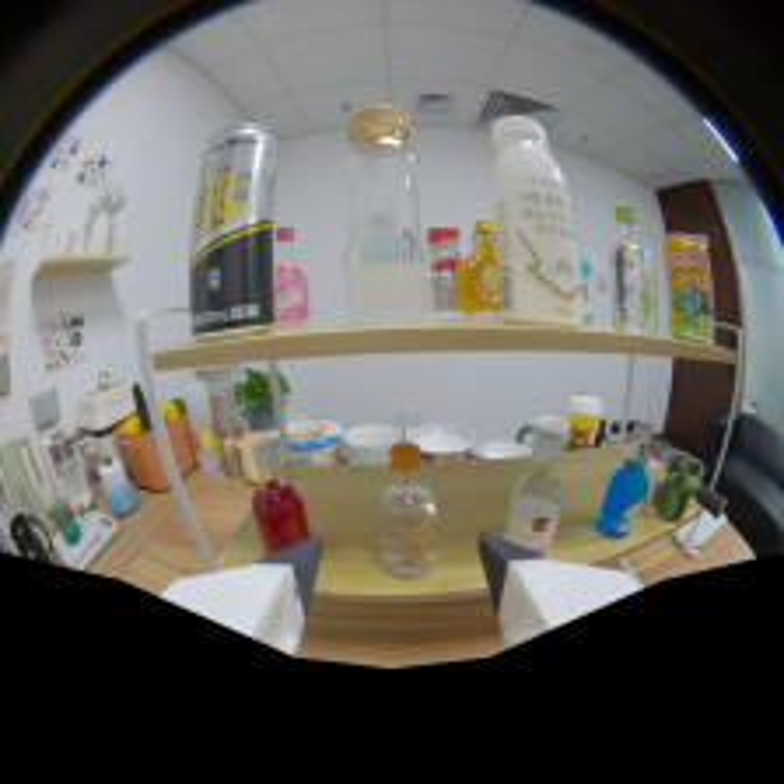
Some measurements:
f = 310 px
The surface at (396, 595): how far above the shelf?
approximately 0 mm

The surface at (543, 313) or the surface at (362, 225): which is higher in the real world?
the surface at (362, 225)

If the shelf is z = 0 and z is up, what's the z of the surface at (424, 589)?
approximately 0 mm

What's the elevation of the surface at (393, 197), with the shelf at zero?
approximately 241 mm

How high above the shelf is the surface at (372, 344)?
approximately 163 mm

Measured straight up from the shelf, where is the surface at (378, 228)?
approximately 223 mm

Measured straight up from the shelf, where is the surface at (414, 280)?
approximately 195 mm

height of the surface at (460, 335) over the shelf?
approximately 166 mm

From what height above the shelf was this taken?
approximately 176 mm

